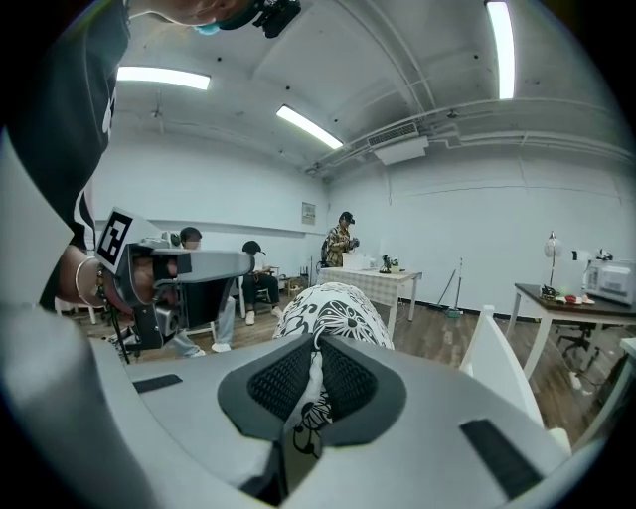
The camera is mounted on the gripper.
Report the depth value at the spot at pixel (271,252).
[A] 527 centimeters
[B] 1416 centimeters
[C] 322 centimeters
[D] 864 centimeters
C
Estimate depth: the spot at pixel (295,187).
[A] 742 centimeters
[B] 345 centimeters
B
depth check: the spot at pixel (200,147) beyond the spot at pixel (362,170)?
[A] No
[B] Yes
A
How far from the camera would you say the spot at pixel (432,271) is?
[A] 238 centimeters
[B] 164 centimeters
A
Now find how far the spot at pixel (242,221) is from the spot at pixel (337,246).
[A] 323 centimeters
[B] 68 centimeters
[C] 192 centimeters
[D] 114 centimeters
C
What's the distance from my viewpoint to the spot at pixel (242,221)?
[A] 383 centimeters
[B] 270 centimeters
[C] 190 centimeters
B
